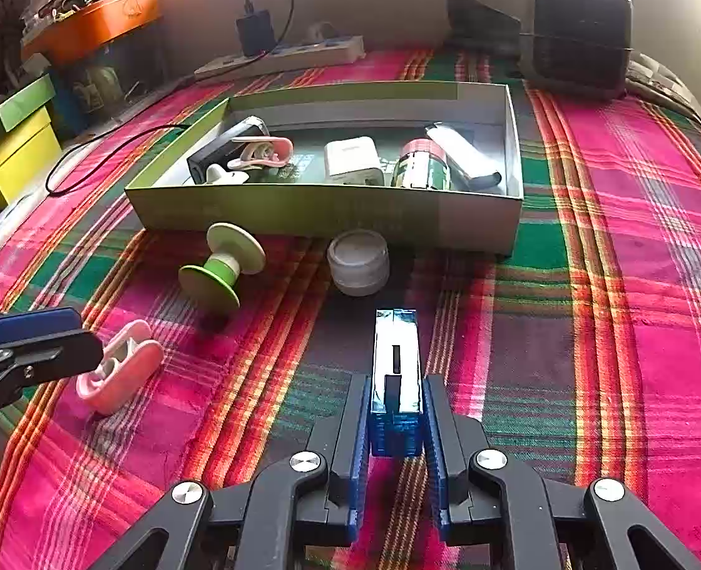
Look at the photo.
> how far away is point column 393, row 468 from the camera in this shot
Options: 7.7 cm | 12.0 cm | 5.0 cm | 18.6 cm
12.0 cm
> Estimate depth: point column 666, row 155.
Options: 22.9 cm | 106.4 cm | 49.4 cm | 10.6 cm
22.9 cm
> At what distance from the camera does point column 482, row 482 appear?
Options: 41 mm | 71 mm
71 mm
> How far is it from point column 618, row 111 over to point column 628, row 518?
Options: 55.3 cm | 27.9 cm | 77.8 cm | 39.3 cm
39.3 cm
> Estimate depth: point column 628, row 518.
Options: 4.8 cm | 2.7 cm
4.8 cm
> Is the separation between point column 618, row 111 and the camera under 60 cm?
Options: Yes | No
Yes
